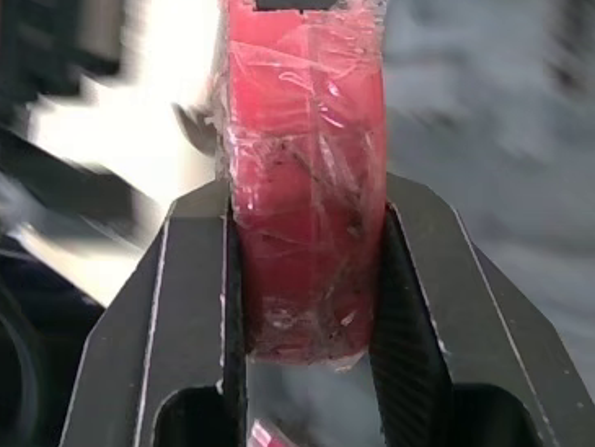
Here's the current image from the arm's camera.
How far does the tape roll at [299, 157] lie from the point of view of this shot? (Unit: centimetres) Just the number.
7.1
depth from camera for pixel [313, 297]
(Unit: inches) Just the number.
3.0
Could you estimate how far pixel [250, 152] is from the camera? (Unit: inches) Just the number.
2.8
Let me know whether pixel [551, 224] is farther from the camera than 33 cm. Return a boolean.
False
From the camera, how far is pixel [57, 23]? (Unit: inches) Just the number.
6.9
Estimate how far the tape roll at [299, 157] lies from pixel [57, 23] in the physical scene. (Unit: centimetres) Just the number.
13.5
